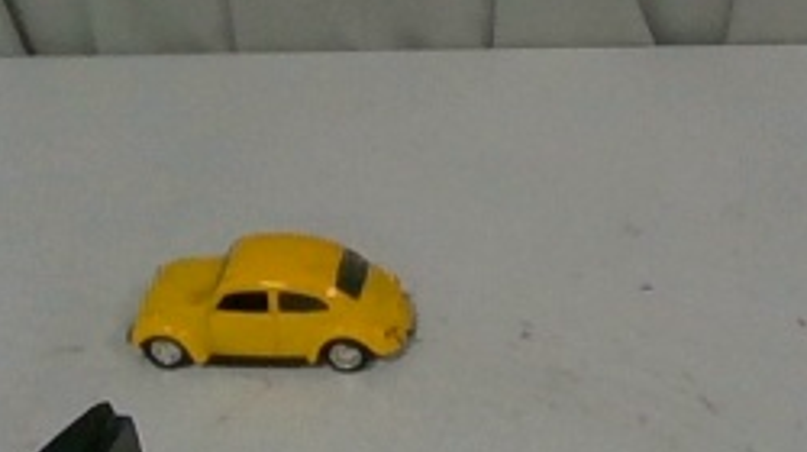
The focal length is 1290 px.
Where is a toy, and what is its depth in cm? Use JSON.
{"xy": [288, 295], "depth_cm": 47.3}
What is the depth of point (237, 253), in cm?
49.2
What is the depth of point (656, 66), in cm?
72.8
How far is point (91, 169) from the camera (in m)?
0.644
